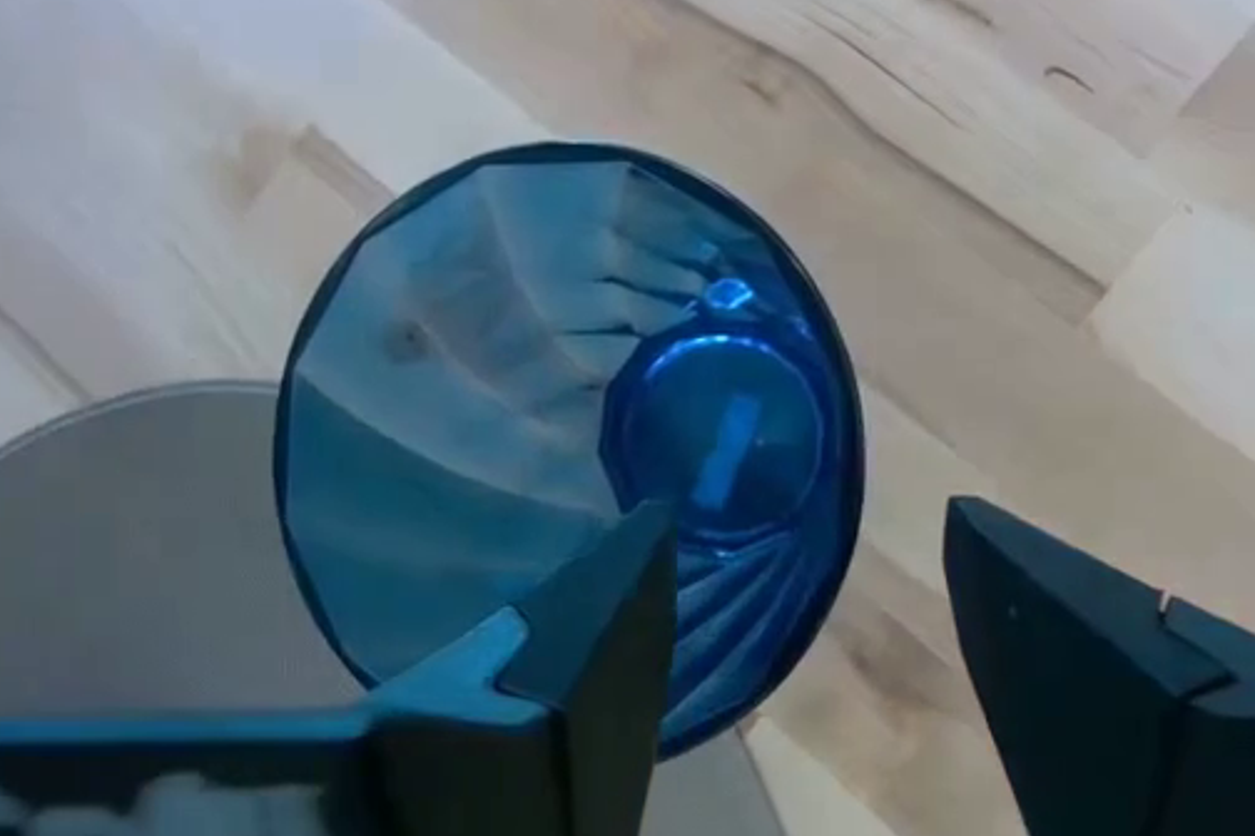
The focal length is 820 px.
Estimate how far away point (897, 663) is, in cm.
22.1
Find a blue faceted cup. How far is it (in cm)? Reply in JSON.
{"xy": [489, 454], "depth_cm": 12.7}
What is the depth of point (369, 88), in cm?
25.0
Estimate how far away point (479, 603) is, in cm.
12.4
